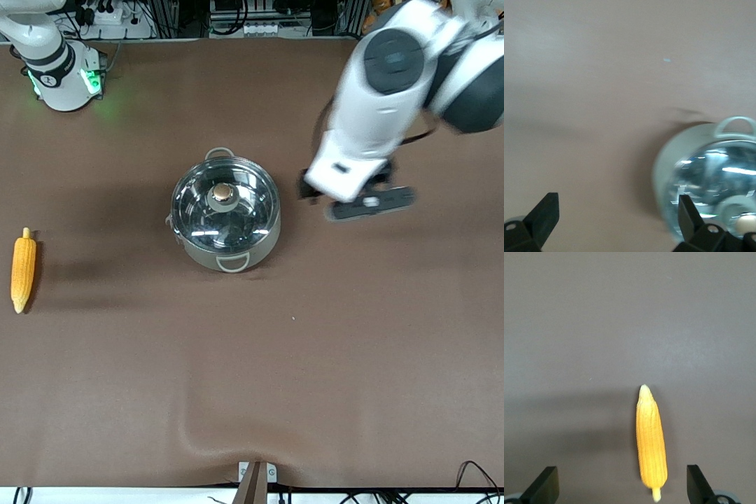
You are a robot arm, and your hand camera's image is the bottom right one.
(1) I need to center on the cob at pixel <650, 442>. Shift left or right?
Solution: right
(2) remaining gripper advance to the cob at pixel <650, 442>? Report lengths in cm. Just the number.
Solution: 19.8
